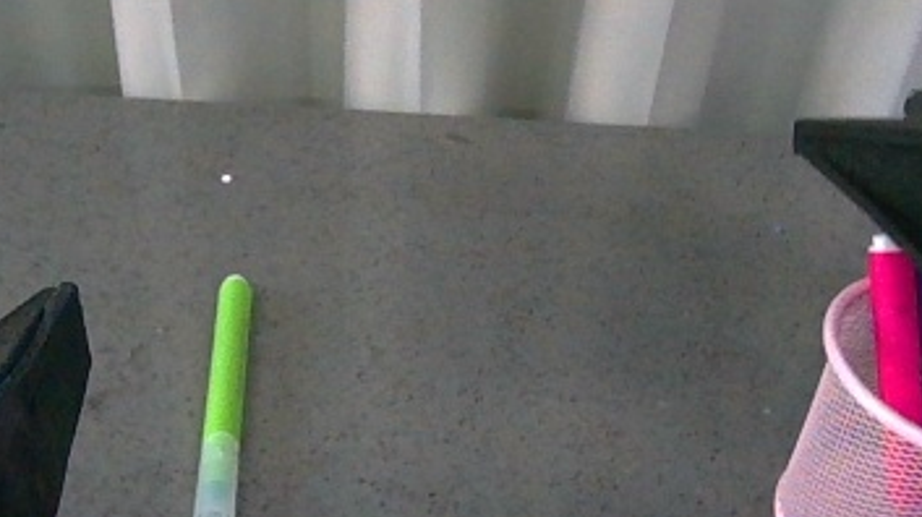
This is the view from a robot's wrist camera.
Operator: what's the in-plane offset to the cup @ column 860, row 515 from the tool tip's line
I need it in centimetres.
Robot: Right by 15.2 cm, then down by 23.5 cm.
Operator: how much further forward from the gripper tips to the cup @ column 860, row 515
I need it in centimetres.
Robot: Approx. 16.6 cm.
